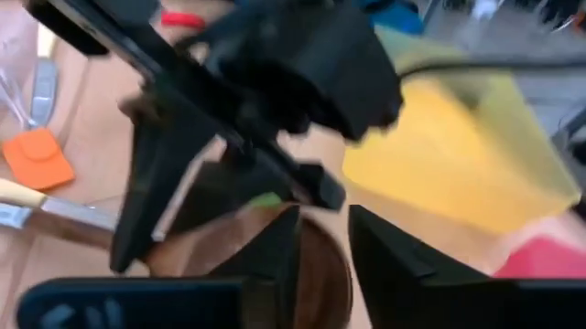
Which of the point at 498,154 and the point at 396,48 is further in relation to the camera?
the point at 396,48

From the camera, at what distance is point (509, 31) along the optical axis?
4.055 metres

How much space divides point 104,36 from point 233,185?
3.49 inches

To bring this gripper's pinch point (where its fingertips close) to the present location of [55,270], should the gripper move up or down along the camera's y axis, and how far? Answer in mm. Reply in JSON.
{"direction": "down", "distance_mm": 46}

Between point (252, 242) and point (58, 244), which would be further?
point (58, 244)

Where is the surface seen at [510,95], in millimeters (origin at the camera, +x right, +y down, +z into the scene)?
(270, -88, 365)

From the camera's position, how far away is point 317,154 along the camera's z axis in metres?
0.301

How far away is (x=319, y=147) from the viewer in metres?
0.309

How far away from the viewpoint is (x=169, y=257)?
0.147 meters

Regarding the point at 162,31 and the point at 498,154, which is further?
the point at 162,31

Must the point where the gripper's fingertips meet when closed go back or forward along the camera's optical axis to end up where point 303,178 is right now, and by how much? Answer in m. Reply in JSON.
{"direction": "forward", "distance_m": 0.076}

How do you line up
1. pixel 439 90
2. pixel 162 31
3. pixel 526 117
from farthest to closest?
1. pixel 439 90
2. pixel 162 31
3. pixel 526 117

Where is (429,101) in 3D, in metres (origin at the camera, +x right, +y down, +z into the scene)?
(0.198, -0.094, 0.432)

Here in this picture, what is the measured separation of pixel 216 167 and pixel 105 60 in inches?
9.99

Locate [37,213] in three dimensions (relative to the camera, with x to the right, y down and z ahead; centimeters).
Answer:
(-17.5, 3.2, 19.8)

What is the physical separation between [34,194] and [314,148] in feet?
0.756

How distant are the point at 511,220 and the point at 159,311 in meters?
0.307

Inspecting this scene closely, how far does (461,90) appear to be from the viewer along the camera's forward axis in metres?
0.430

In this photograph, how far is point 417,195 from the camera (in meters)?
0.269

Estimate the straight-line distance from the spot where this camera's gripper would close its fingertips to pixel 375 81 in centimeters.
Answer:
6.3

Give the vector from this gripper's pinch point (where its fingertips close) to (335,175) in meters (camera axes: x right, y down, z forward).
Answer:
(0.029, -0.009, 0.177)

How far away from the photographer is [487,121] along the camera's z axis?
394 mm

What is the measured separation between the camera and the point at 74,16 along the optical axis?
0.105m

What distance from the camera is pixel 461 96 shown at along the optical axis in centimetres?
43.6

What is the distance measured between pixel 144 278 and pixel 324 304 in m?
0.177

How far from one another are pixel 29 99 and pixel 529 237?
488mm

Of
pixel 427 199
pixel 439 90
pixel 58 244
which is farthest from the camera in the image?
pixel 439 90
